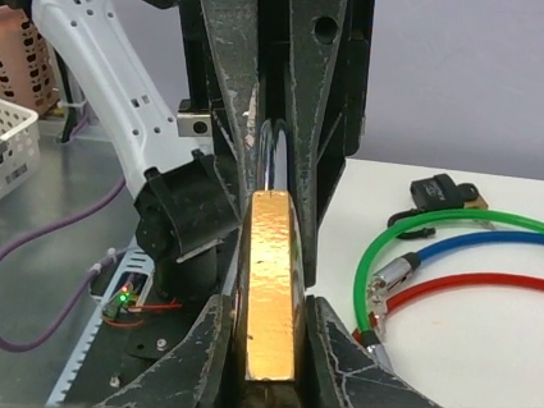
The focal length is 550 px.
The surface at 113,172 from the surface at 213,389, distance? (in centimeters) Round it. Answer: 69 centimetres.
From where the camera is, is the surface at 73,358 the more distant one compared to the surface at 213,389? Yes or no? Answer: Yes.
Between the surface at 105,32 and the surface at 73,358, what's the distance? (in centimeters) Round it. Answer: 29 centimetres.
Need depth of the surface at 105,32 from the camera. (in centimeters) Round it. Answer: 49 centimetres.
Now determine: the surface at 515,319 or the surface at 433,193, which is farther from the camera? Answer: The surface at 433,193.
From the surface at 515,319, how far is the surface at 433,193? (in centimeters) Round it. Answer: 19 centimetres.
